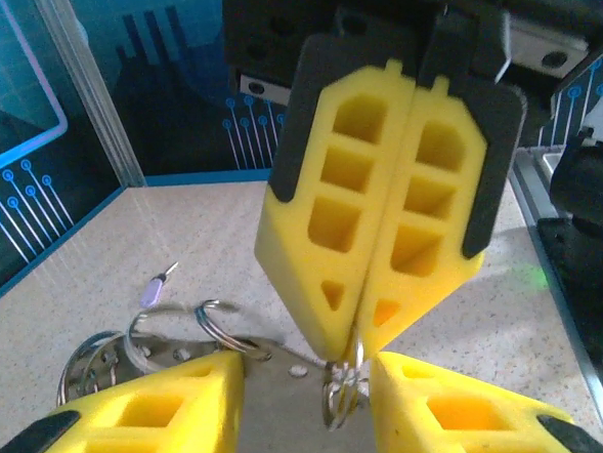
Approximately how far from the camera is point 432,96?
86 mm

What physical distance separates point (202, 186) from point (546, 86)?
688 millimetres

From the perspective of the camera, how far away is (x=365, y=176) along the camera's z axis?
0.088 m

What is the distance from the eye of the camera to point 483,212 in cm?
8.7

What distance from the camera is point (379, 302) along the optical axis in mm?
86

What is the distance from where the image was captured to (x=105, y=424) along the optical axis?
0.062 meters

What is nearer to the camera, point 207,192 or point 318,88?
point 318,88

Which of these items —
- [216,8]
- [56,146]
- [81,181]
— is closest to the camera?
[216,8]

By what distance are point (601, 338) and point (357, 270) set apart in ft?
1.189

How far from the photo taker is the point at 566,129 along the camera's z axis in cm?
61.2

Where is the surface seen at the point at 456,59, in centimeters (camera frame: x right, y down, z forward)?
(3.4, -3.6, 8.7)

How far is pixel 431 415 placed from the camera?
2.54 inches

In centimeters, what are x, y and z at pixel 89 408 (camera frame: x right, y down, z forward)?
(-3.5, 3.0, 6.6)

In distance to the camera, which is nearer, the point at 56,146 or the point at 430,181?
the point at 430,181

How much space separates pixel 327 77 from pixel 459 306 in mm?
372

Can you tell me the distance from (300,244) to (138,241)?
600 mm

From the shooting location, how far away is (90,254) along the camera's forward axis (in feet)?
2.032
